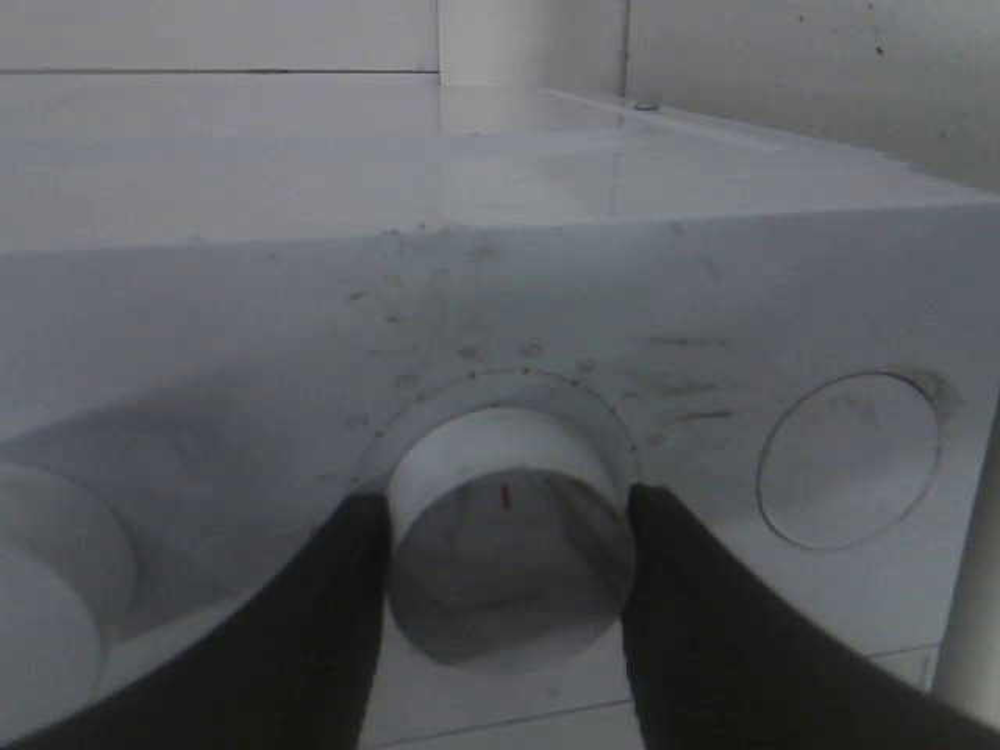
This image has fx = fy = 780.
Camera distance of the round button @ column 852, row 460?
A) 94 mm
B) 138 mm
B
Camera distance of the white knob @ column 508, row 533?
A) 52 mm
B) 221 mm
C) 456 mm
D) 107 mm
D
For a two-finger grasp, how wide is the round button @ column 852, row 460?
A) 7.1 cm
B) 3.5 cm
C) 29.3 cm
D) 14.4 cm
B
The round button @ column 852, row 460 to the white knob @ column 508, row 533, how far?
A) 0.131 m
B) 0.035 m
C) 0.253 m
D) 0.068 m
D
